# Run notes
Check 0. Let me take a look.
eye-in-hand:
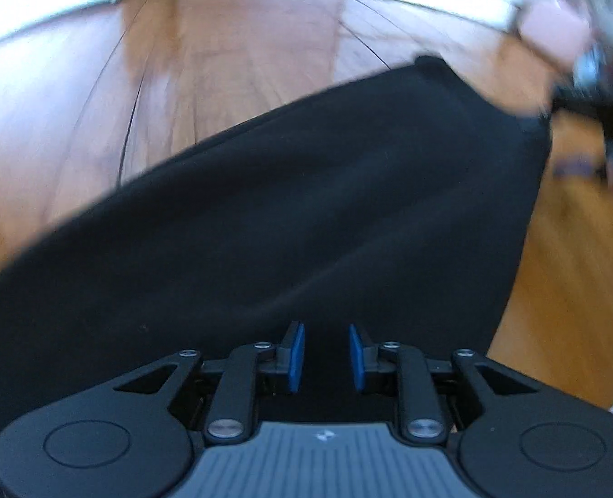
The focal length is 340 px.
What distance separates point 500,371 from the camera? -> 8.1 cm
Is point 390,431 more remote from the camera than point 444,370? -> no
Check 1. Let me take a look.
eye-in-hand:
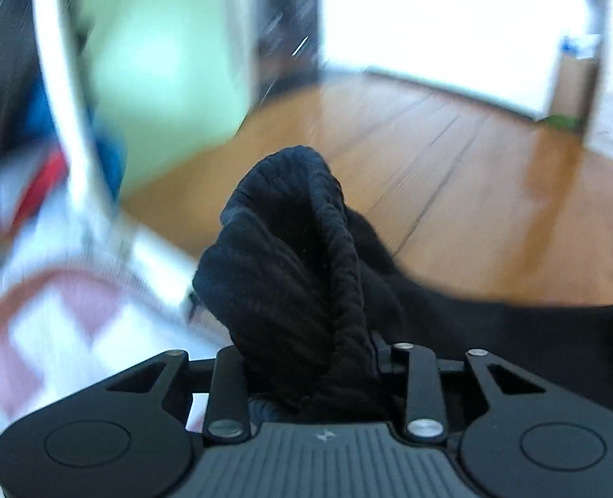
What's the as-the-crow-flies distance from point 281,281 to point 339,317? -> 2.1 cm
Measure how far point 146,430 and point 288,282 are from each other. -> 6.1 cm
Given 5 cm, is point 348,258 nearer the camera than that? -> no
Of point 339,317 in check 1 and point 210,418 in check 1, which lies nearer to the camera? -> point 210,418 in check 1
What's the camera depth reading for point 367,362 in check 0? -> 10.5 cm
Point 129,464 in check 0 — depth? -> 4.8 cm
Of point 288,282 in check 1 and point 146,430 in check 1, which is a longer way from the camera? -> point 288,282 in check 1
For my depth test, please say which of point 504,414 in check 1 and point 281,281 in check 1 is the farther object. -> point 281,281 in check 1
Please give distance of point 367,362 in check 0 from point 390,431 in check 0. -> 4.4 cm
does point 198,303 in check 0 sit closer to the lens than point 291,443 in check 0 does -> no
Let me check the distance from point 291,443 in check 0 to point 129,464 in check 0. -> 3.3 cm
